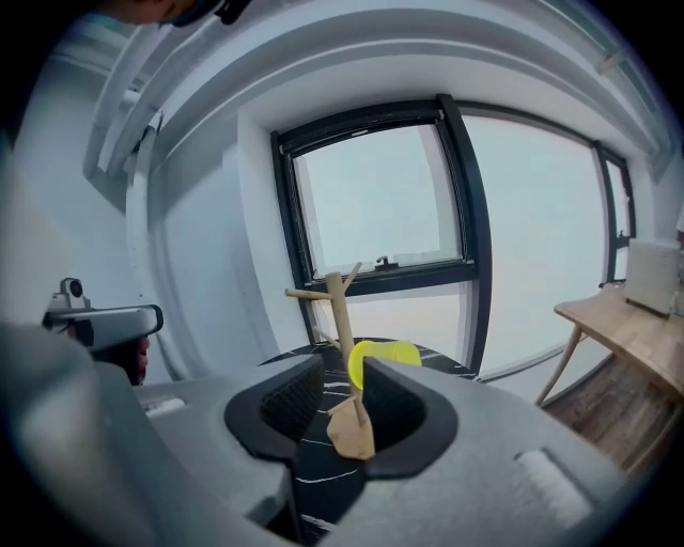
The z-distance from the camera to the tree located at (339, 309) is 0.212 m.
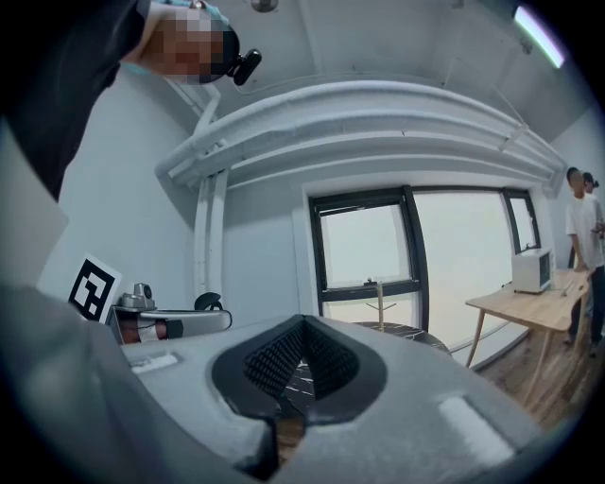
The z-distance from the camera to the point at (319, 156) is 1.057 m.
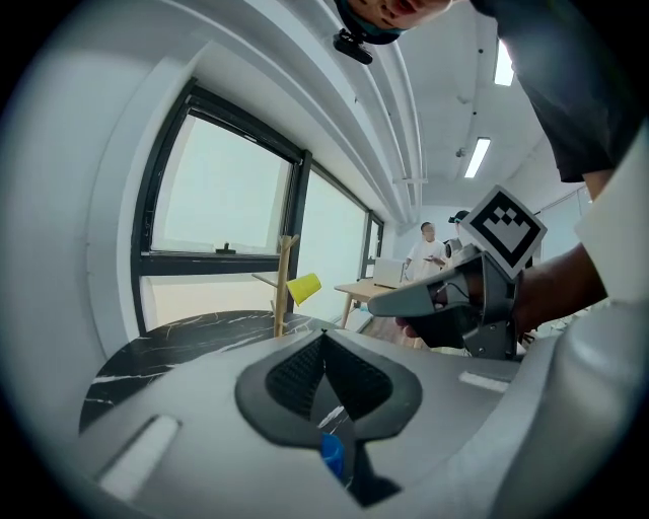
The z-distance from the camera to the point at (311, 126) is 0.784 m.
